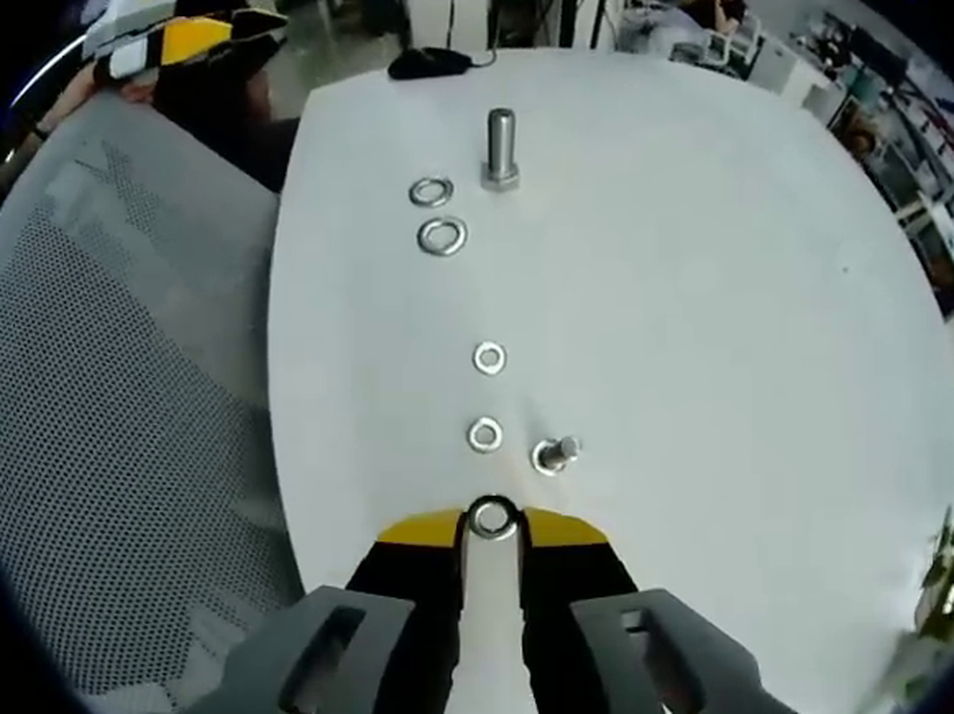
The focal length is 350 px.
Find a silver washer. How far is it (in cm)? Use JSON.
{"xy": [447, 222], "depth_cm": 24.2}
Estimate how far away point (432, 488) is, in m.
0.18
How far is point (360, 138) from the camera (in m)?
0.29
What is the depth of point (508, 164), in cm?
23.4
